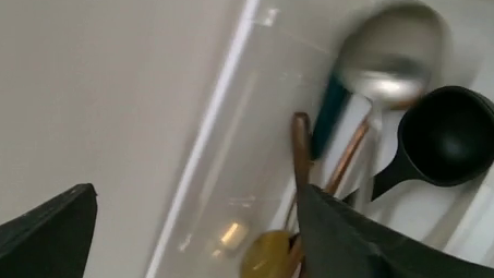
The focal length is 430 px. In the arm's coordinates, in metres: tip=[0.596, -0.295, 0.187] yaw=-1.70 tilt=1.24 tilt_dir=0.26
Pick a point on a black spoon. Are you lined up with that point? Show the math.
Black spoon: at (449, 136)
Going straight down, the gripper lands at: (389, 204)
Error right in the picture ≈ 0.041 m
Error up in the picture ≈ 0.032 m
Picture right, in the arm's axes = (cos(yaw), sin(yaw)) = (cos(-1.70), sin(-1.70)) = (-0.129, -0.992)
Picture up, in the arm's axes = (-sin(yaw), cos(yaw)) = (0.992, -0.129)
Move = error right · picture right + error up · picture up = 0.041 · (-0.129, -0.992) + 0.032 · (0.992, -0.129) = (0.026, -0.045) m
New position = tip + move = (0.596, -0.295) + (0.026, -0.045) = (0.622, -0.340) m
Length of the move = √(0.026² + (-0.045)²) = 0.052 m
Lined up (within 0.02 m)? 0.052 ≥ 0.02, so no
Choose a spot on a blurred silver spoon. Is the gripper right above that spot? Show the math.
Blurred silver spoon: at (390, 53)
Going straight down, the gripper lands at: (389, 204)
Error right in the picture ≈ 0.020 m
Error up in the picture ≈ 0.078 m
Picture right, in the arm's axes = (cos(yaw), sin(yaw)) = (cos(-1.70), sin(-1.70)) = (-0.129, -0.992)
Picture up, in the arm's axes = (-sin(yaw), cos(yaw)) = (0.992, -0.129)
Move = error right · picture right + error up · picture up = 0.020 · (-0.129, -0.992) + 0.078 · (0.992, -0.129) = (0.075, -0.030) m
New position = tip + move = (0.596, -0.295) + (0.075, -0.030) = (0.671, -0.325) m
Length of the move = √(0.075² + (-0.030)²) = 0.081 m
Lined up (within 0.02 m)? 0.081 ≥ 0.02, so no
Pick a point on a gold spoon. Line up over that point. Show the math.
Gold spoon: at (263, 261)
Going straight down, the gripper lands at: (389, 204)
Error right in the picture ≈ -0.079 m
Error up in the picture ≈ -0.035 m
Picture right, in the arm's axes = (cos(yaw), sin(yaw)) = (cos(-1.70), sin(-1.70)) = (-0.129, -0.992)
Picture up, in the arm's axes = (-sin(yaw), cos(yaw)) = (0.992, -0.129)
Move = error right · picture right + error up · picture up = -0.079 · (-0.129, -0.992) + (-0.035) · (0.992, -0.129) = (-0.025, 0.083) m
New position = tip + move = (0.596, -0.295) + (-0.025, 0.083) = (0.571, -0.212) m
Length of the move = √((-0.025)² + 0.083²) = 0.087 m
Lined up before the move (within 0.02 m)? 0.087 ≥ 0.02, so no
